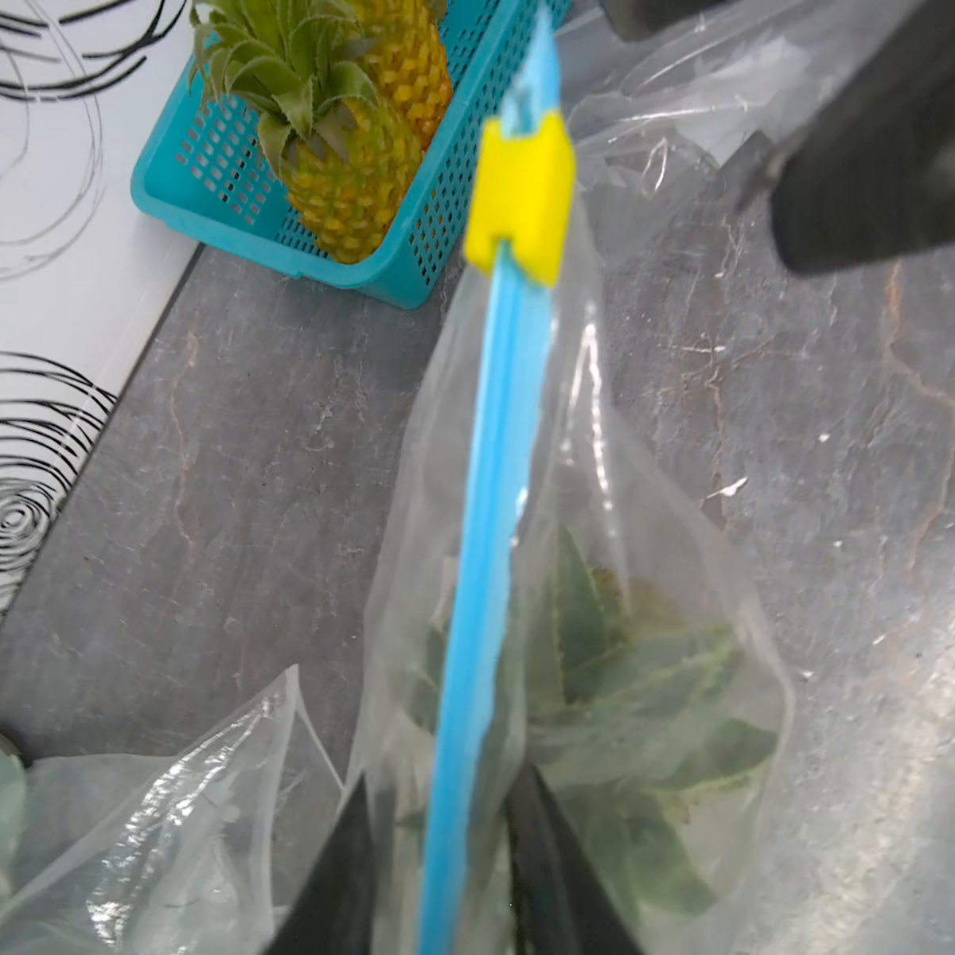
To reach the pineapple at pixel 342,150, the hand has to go left.
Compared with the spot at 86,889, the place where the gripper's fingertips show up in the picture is higher.
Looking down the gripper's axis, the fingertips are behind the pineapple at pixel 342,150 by 29.3 cm.
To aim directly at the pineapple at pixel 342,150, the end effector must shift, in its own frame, up.
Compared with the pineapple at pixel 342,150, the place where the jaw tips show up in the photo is lower.
